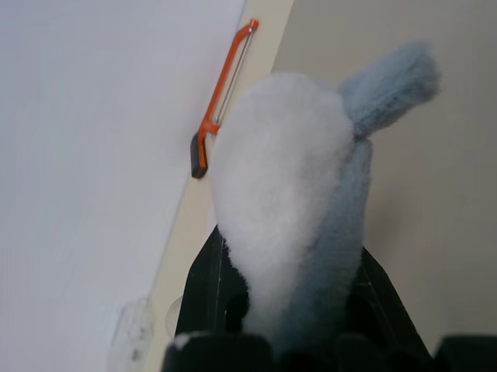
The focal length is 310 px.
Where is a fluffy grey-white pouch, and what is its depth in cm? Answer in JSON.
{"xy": [296, 201], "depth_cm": 5.9}
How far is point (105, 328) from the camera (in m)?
0.605
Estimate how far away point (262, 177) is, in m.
0.062
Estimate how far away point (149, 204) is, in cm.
58.8
